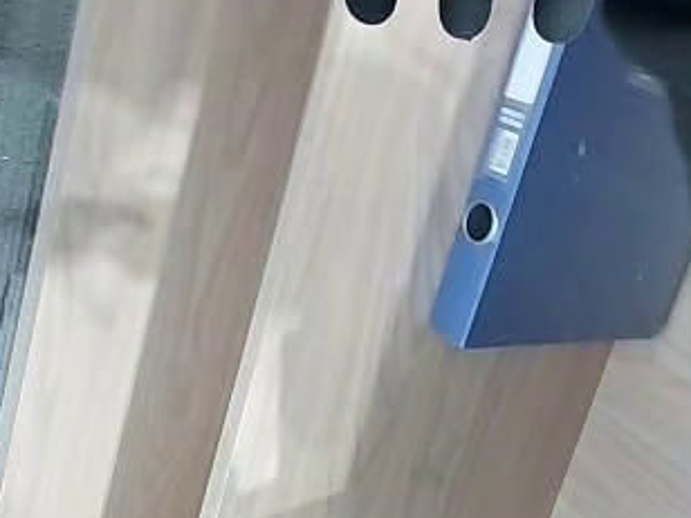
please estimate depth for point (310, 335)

39.1 cm

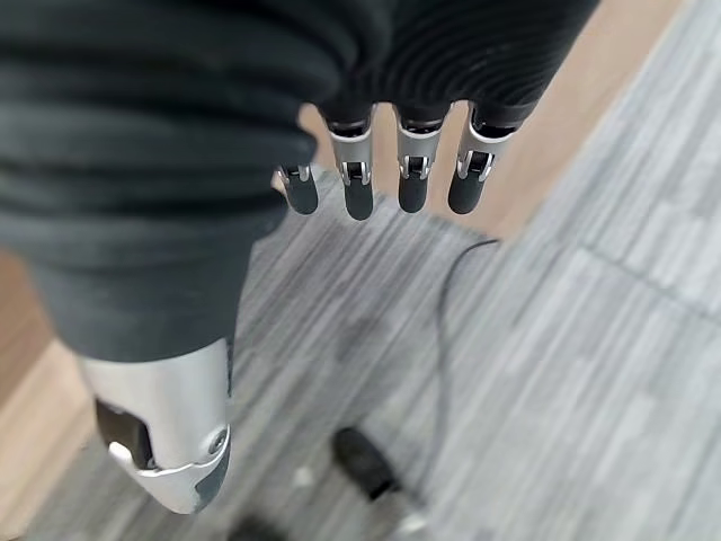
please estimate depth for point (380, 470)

53.6 cm

